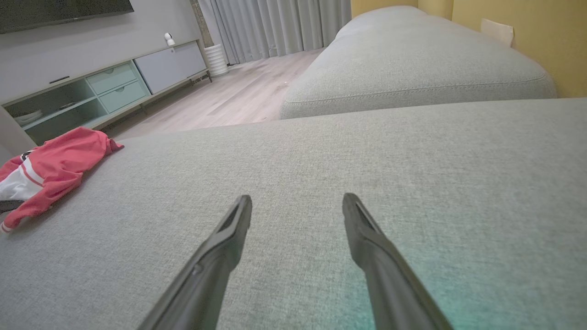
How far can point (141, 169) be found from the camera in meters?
0.28

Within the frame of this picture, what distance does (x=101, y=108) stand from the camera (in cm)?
176.9

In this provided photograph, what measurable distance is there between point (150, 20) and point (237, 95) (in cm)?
155.3

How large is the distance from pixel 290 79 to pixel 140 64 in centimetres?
136.8

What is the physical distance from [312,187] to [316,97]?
38.9 centimetres

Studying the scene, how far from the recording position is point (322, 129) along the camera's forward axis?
0.868ft

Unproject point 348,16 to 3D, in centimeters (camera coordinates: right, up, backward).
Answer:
(74.6, 226.9, -300.8)

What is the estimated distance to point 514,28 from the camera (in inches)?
21.69

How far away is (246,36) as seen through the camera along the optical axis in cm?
350.1

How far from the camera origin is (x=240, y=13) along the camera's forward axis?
3.31 meters

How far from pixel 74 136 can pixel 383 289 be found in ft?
1.55

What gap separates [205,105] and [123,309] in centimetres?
216.7

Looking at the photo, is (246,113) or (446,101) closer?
(446,101)

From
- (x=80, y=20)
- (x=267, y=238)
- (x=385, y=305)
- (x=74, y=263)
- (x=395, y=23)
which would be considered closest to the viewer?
(x=385, y=305)

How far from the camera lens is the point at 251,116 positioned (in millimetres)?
1518

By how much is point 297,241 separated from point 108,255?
0.482ft

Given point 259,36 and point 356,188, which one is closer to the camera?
point 356,188

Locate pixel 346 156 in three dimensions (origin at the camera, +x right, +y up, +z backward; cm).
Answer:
(4.6, 2.3, -19.8)

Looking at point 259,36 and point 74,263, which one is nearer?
point 74,263

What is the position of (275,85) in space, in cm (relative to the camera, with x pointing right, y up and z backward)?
(-16.6, 88.4, -204.2)

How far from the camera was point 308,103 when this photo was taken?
0.51m

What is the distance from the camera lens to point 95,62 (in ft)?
6.46

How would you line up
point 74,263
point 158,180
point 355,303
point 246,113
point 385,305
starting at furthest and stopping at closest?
point 246,113
point 158,180
point 74,263
point 355,303
point 385,305
